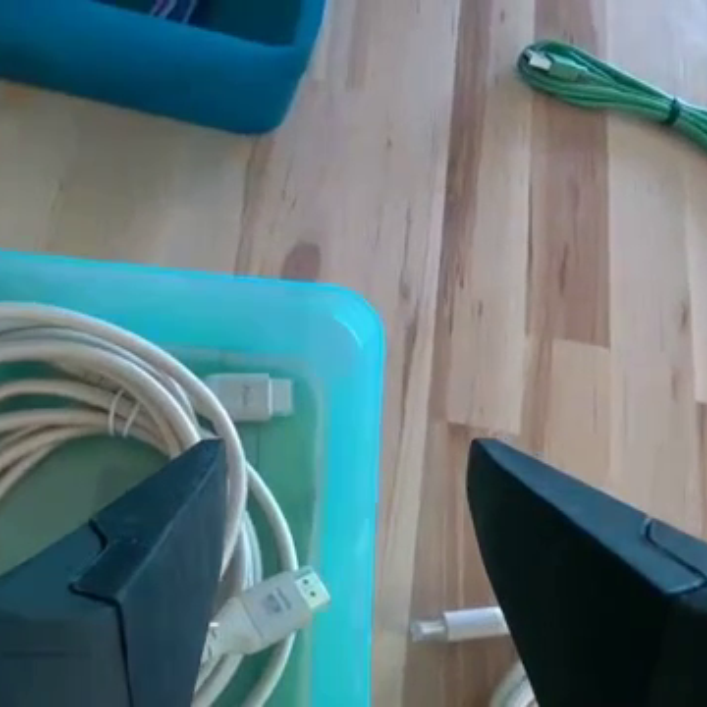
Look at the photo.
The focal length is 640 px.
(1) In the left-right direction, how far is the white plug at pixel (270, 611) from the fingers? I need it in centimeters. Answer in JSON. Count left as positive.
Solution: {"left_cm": 2.0}
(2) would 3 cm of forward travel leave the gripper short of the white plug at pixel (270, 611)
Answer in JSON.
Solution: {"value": true}
